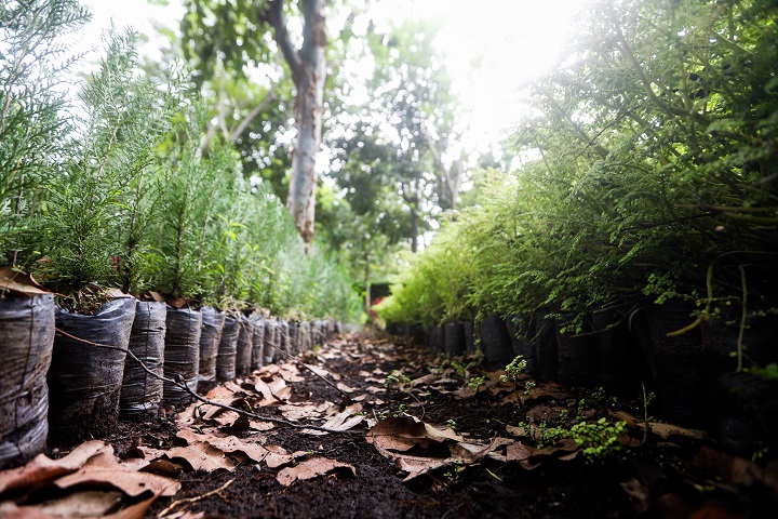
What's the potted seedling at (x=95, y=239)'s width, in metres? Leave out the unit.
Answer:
0.121
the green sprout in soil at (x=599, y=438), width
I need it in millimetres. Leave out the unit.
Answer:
61
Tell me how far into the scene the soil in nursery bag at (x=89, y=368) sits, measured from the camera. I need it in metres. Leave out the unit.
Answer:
0.528
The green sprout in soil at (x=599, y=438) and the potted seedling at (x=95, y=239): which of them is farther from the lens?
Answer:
potted seedling
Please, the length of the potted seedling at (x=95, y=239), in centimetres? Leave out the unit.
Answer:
53.4
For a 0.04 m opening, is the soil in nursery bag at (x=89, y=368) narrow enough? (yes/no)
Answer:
No
